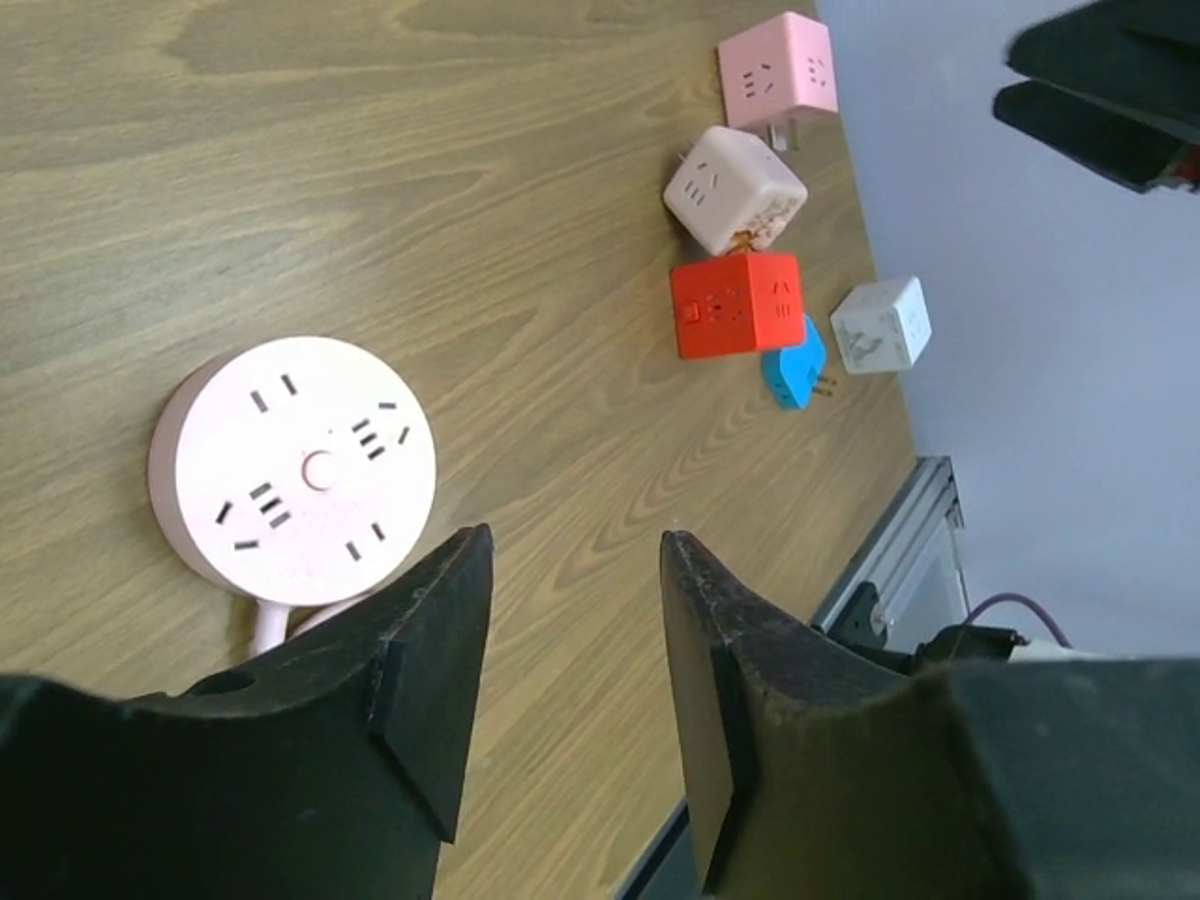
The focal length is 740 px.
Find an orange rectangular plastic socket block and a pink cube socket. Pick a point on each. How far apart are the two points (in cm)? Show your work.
Orange rectangular plastic socket block: at (739, 304), depth ~ 43.9 cm
Pink cube socket: at (777, 66), depth ~ 48.2 cm
Difference across the image ~ 17.1 cm
Depth difference = 48.2 - 43.9 = 4.3 cm
Distance = sqrt(difference across the image**2 + depth difference**2) = sqrt(17.1**2 + 4.3**2) = 17.6 cm
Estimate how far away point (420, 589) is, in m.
0.106
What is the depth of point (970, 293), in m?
0.692
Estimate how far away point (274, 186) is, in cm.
28.9
